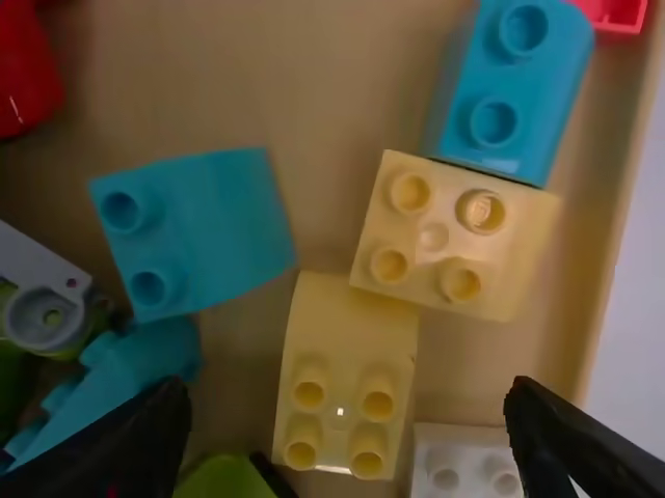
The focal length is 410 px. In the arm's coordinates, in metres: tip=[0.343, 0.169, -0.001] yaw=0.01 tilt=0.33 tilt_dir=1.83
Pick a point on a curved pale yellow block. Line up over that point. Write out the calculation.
Curved pale yellow block: pixel (348, 375)
Spot straight below the gripper: (345, 388)
Offset right in the picture ≈ 0.000 m
Offset up in the picture ≈ 0.003 m
Picture right, in the arm's axes = (cos(yaw), sin(yaw)) = (cos(0.01), sin(0.01)) = (1.000, 0.010)
Picture up, in the arm's axes = (-sin(yaw), cos(yaw)) = (-0.010, 1.000)
Move = offset right × picture right + offset up × picture up = 0.000 × (1.000, 0.010) + 0.003 × (-0.010, 1.000) = (0.000, 0.003) m
New position = tip + move = (0.343, 0.169) + (0.000, 0.003) = (0.343, 0.172) m
Distance to move = √(0.000² + 0.003²) = 0.003 m
Lined up before the move (within 0.02 m)? 0.003 < 0.02, so yes
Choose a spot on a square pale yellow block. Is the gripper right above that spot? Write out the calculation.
Square pale yellow block: pixel (442, 233)
Spot straight below the gripper: (345, 388)
Offset right in the picture ≈ 0.021 m
Offset up in the picture ≈ 0.039 m
Picture right, in the arm's axes = (cos(yaw), sin(yaw)) = (cos(0.01), sin(0.01)) = (1.000, 0.010)
Picture up, in the arm's axes = (-sin(yaw), cos(yaw)) = (-0.010, 1.000)
Move = offset right × picture right + offset up × picture up = 0.021 × (1.000, 0.010) + 0.039 × (-0.010, 1.000) = (0.021, 0.039) m
New position = tip + move = (0.343, 0.169) + (0.021, 0.039) = (0.364, 0.208) m
Distance to move = √(0.021² + 0.039²) = 0.044 m
Lined up (within 0.02 m)? 0.044 ≥ 0.02, so no
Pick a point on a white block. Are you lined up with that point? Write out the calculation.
White block: pixel (462, 461)
Spot straight below the gripper: (345, 388)
Offset right in the picture ≈ 0.032 m
Offset up in the picture ≈ -0.025 m
Picture right, in the arm's axes = (cos(yaw), sin(yaw)) = (cos(0.01), sin(0.01)) = (1.000, 0.010)
Picture up, in the arm's axes = (-sin(yaw), cos(yaw)) = (-0.010, 1.000)
Move = offset right × picture right + offset up × picture up = 0.032 × (1.000, 0.010) + (-0.025) × (-0.010, 1.000) = (0.032, -0.025) m
New position = tip + move = (0.343, 0.169) + (0.032, -0.025) = (0.375, 0.144) m
Distance to move = √(0.032² + (-0.025)²) = 0.041 m
Lined up (within 0.02 m)? 0.041 ≥ 0.02, so no
